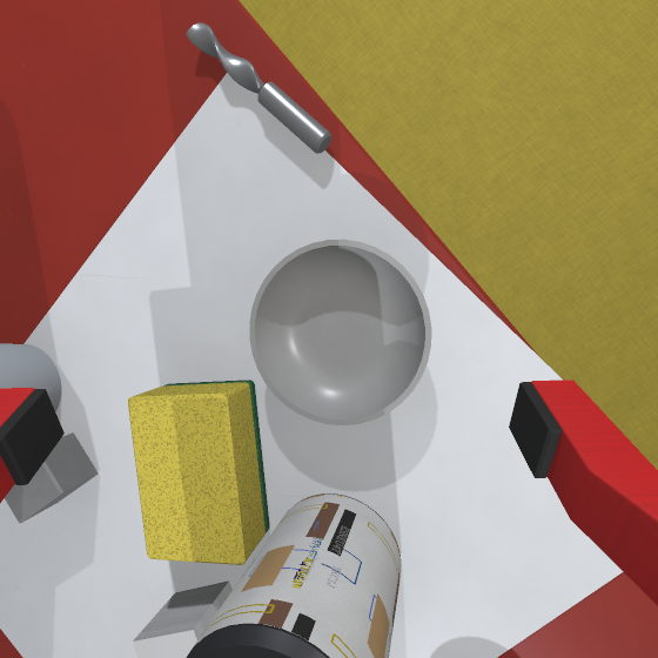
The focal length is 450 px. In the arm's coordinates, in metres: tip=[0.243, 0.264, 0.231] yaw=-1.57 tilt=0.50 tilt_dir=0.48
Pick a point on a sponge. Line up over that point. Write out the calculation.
Sponge: at (200, 471)
Spot straight below the gripper: (380, 334)
Gap right in the picture: about -0.090 m
Gap up in the picture: about -0.070 m
Picture right, in the arm's axes = (cos(yaw), sin(yaw)) = (cos(-1.57), sin(-1.57)) = (0.001, -1.000)
Picture up, in the arm's axes = (-sin(yaw), cos(yaw)) = (1.000, 0.001)
Move = gap right * picture right + gap up * picture up = -0.090 * (0.001, -1.000) + (-0.070) * (1.000, 0.001) = (-0.070, 0.090) m
New position = tip + move = (0.243, 0.264) + (-0.070, 0.090) = (0.173, 0.354) m
Length of the move = sqrt((-0.070)^2 + 0.090^2) = 0.114 m
Lined up before moving (within 0.02 m)? 0.114 >= 0.02, so no
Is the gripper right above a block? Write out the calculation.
Block: at (52, 479)
Spot straight below the gripper: (380, 334)
Gap right in the picture: about -0.193 m
Gap up in the picture: about -0.087 m
Picture right, in the arm's axes = (cos(yaw), sin(yaw)) = (cos(-1.57), sin(-1.57)) = (0.001, -1.000)
Picture up, in the arm's axes = (-sin(yaw), cos(yaw)) = (1.000, 0.001)
Move = gap right * picture right + gap up * picture up = -0.193 * (0.001, -1.000) + (-0.087) * (1.000, 0.001) = (-0.087, 0.193) m
New position = tip + move = (0.243, 0.264) + (-0.087, 0.193) = (0.156, 0.457) m
Length of the move = sqrt((-0.087)^2 + 0.193^2) = 0.212 m
Lined up (within 0.02 m)? 0.212 >= 0.02, so no
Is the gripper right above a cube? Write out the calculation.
Cube: at (181, 622)
Spot straight below the gripper: (380, 334)
Gap right in the picture: about -0.109 m
Gap up in the picture: about -0.160 m
Picture right, in the arm's axes = (cos(yaw), sin(yaw)) = (cos(-1.57), sin(-1.57)) = (0.001, -1.000)
Picture up, in the arm's axes = (-sin(yaw), cos(yaw)) = (1.000, 0.001)
Move = gap right * picture right + gap up * picture up = -0.109 * (0.001, -1.000) + (-0.160) * (1.000, 0.001) = (-0.160, 0.109) m
New position = tip + move = (0.243, 0.264) + (-0.160, 0.109) = (0.083, 0.373) m
Length of the move = sqrt((-0.160)^2 + 0.109^2) = 0.194 m
Lined up (within 0.02 m)? 0.194 >= 0.02, so no
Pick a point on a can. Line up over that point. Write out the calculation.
Can: at (313, 589)
Spot straight below the gripper: (380, 334)
Gap right in the picture: about -0.016 m
Gap up in the picture: about -0.092 m
Picture right, in the arm's axes = (cos(yaw), sin(yaw)) = (cos(-1.57), sin(-1.57)) = (0.001, -1.000)
Picture up, in the arm's axes = (-sin(yaw), cos(yaw)) = (1.000, 0.001)
Move = gap right * picture right + gap up * picture up = -0.016 * (0.001, -1.000) + (-0.092) * (1.000, 0.001) = (-0.092, 0.016) m
New position = tip + move = (0.243, 0.264) + (-0.092, 0.016) = (0.151, 0.280) m
Length of the move = sqrt((-0.092)^2 + 0.016^2) = 0.093 m
Lined up before moving (within 0.02 m)? 0.093 >= 0.02, so no
